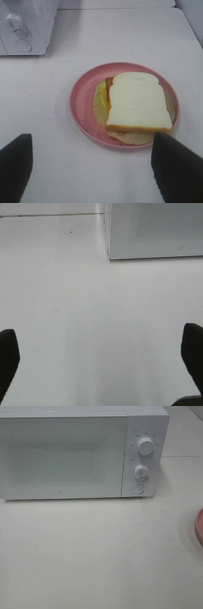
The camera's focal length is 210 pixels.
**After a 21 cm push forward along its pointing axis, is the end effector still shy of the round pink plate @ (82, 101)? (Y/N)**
Y

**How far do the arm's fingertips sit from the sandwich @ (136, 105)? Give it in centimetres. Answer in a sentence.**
The sandwich @ (136, 105) sits 26.7 cm from the gripper's fingertips.

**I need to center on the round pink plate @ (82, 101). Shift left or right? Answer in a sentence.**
In this image, the round pink plate @ (82, 101) sits on the gripper's left.

